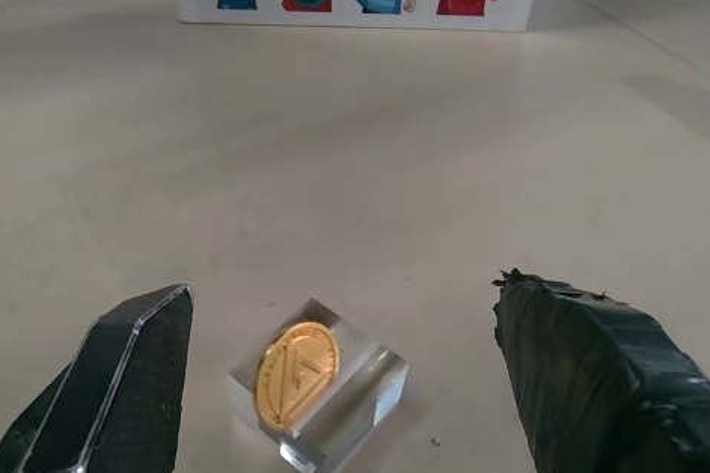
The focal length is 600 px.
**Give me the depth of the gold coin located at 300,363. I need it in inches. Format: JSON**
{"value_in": 4.6}

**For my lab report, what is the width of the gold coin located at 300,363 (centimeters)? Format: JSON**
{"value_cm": 1.3}

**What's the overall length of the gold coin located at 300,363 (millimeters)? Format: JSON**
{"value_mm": 21}

